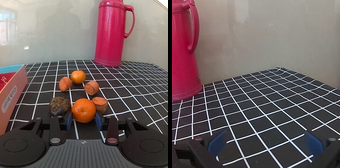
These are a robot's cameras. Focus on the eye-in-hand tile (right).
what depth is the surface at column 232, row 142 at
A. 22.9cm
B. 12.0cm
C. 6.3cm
A
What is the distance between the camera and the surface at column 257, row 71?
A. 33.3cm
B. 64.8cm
B
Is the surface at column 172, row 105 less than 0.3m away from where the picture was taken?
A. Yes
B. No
B
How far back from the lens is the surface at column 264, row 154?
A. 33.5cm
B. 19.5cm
B
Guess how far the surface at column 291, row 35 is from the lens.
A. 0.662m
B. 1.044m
A
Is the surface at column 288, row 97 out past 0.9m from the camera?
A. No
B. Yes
A
